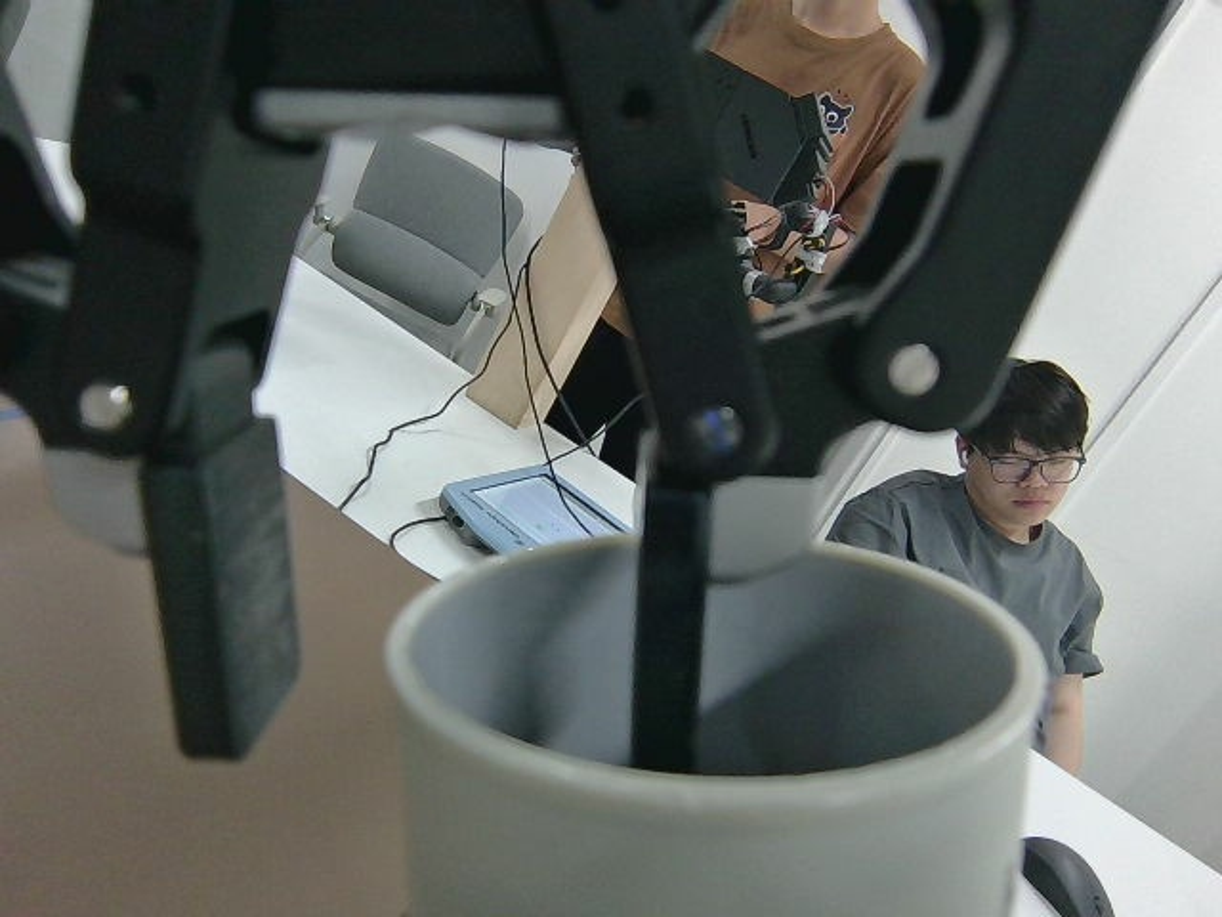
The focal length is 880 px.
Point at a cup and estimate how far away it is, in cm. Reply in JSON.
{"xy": [573, 822], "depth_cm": 8.7}
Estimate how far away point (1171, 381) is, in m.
2.11
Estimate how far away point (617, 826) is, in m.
0.09
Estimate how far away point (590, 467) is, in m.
1.25
